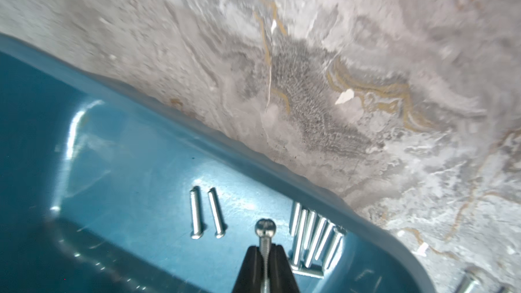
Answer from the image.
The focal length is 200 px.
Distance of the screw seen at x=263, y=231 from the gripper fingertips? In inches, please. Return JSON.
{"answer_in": 0.7}

